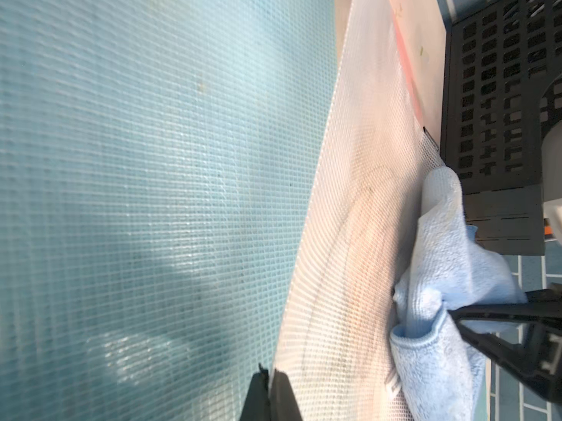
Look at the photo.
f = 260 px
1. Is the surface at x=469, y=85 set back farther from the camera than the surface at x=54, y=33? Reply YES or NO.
YES
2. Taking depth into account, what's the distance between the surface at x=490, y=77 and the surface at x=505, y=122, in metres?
Approx. 0.066 m
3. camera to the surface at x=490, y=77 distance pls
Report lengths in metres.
Approx. 0.341 m
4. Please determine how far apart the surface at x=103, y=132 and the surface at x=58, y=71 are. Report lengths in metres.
Approx. 0.017 m
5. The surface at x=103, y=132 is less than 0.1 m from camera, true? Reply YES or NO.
YES
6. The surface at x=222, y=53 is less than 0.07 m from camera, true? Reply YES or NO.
NO
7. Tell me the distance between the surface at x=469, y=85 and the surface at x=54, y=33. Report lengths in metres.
Approx. 0.426 m
